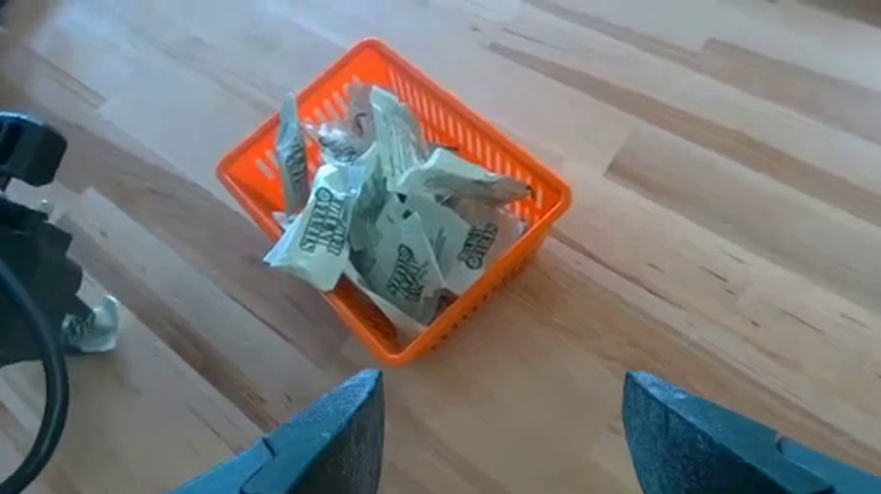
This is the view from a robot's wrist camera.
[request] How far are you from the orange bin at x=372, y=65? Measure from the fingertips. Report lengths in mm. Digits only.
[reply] 245
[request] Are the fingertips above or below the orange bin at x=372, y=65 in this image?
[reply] below
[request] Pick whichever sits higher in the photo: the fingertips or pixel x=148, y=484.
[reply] the fingertips
